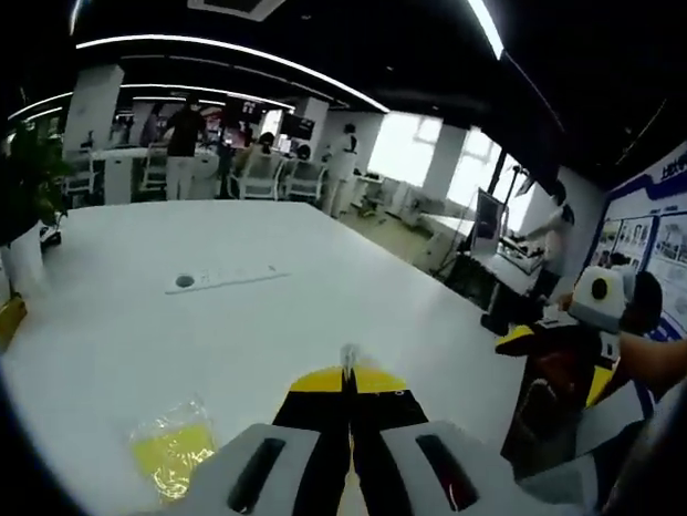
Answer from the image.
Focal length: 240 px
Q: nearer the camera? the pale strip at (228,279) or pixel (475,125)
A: Pretty sure it's the pale strip at (228,279).
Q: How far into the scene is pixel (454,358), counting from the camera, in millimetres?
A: 408 mm or so.
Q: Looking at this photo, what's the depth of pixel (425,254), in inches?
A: It's about 138.9 in away.
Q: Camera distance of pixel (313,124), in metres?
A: Depth: 3.357 m.
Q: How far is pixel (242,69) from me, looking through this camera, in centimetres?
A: Around 355.6 cm.
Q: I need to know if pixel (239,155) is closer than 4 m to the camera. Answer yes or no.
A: yes
